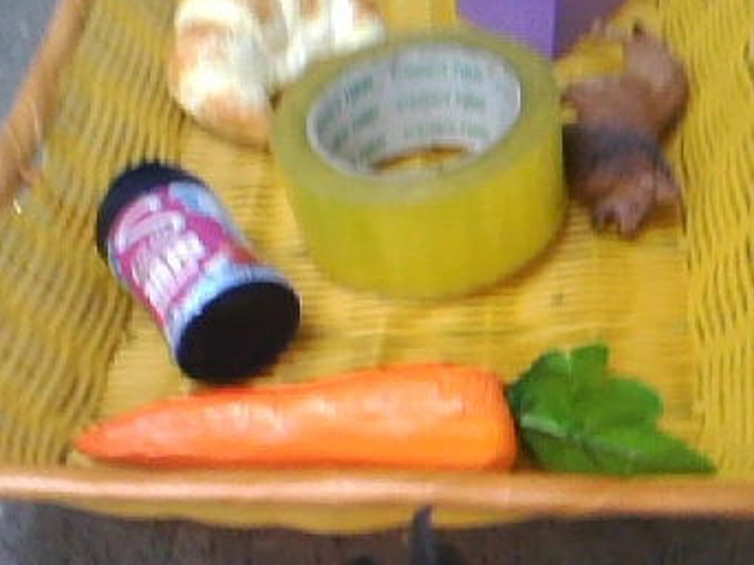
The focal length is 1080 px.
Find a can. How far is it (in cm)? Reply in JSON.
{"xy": [225, 310], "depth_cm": 35.9}
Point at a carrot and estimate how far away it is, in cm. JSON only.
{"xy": [422, 418], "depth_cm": 32.7}
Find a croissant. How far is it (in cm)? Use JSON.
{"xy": [250, 23], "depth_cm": 46.4}
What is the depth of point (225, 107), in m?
0.46
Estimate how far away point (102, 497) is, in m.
0.29
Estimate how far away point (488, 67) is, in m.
0.42
